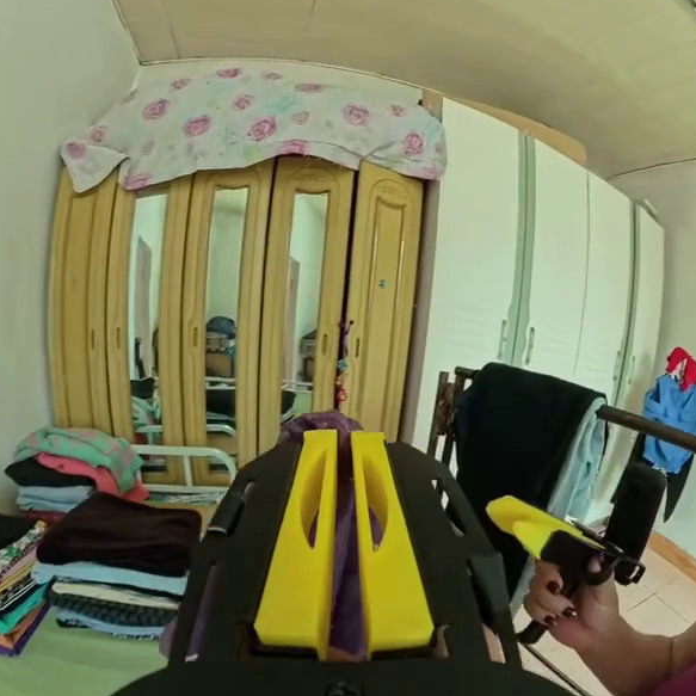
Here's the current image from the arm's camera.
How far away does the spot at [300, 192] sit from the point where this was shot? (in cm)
Somewhere near 161 cm.
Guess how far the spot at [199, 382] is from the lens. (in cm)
About 157 cm from the camera.
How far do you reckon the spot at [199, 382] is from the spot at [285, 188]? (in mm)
approx 1036 mm
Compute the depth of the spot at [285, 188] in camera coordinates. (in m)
Roughly 1.58 m from the viewpoint.
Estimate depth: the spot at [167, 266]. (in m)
Approximately 1.51 m.
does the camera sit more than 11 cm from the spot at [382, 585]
No
